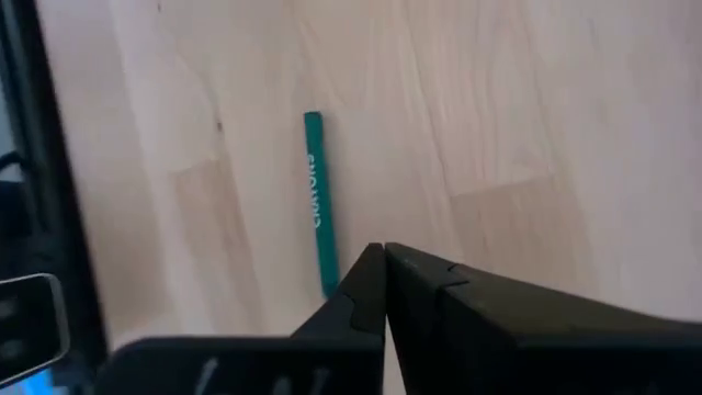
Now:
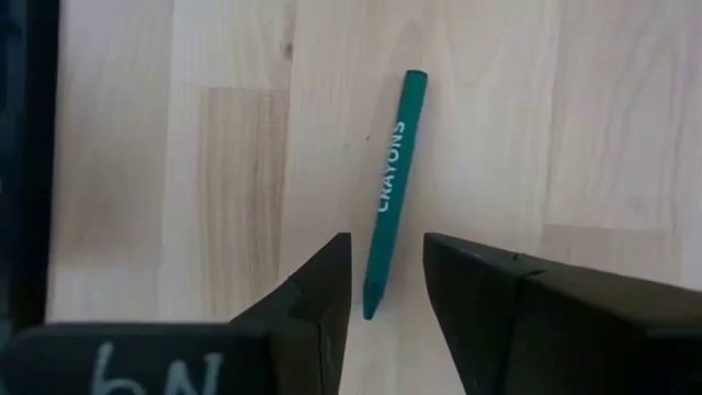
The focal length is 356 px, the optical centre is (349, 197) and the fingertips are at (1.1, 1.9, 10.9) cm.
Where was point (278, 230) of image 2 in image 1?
[250, 261]
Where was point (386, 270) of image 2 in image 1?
[336, 270]
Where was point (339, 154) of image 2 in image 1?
[274, 190]
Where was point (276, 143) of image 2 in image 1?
[230, 196]
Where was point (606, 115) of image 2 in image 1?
[472, 93]
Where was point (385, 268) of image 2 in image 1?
[335, 269]
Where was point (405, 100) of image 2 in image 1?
[309, 137]
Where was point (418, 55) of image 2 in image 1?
[310, 97]
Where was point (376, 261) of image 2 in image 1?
[326, 266]
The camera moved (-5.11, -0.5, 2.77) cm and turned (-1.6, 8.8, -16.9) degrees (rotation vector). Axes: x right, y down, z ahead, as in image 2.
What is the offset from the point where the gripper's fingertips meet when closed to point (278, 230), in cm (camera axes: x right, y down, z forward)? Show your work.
Match in image 1: (250, 261)
Lens distortion: small
Corrected for the turn = (250, 261) rotated by (1.6, -8.8, 16.9) degrees = (175, 213)
Parallax in x = 175 - 278 = -103 px
Pixels from centre = 175 - 349 = -174 px
Depth = (focal length * move right - pixels from centre * move ahead) / parallax = (356 * (-5.11) - (-174) * 2.77) / (-103) = (-1819.16 - (-481.98)) / (-103) = -1337.18 / (-103) = 13.0 cm
Right of the camera = (x - centre x) * depth / focal length = (278 - 349) * 13.0 / 356 = -2.6 cm
Down from the camera = (y - centre y) * depth / focal length = (230 - 197) * 13.0 / 356 = 1.2 cm
Offset = (right, down, depth) - fingertips = (-2.6, 1.2, 13.0) - (1.1, 1.9, 10.9) = (-3.7, -0.7, 2.1) cm
Would closing now pinch that exact spot? no
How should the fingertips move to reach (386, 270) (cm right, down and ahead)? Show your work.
Match in image 1: (336, 270)
Lens distortion: small
Corrected for the turn = (336, 270) rotated by (1.6, -8.8, 16.9) degrees = (262, 246)
Parallax in x = 262 - 386 = -124 px
Pixels from centre = 262 - 349 = -87 px
Depth = (focal length * move right - pixels from centre * move ahead) / parallax = (356 * (-5.11) - (-87) * 2.77) / (-124) = (-1819.16 - (-240.99)) / (-124) = -1578.17 / (-124) = 12.7 cm
Right of the camera = (x - centre x) * depth / focal length = (386 - 349) * 12.7 / 356 = 1.3 cm
Down from the camera = (y - centre y) * depth / focal length = (270 - 197) * 12.7 / 356 = 2.6 cm
Offset = (right, down, depth) - fingertips = (1.3, 2.6, 12.7) - (1.1, 1.9, 10.9) = (0.2, 0.7, 1.8) cm
Would closing now pinch that exact spot? maybe
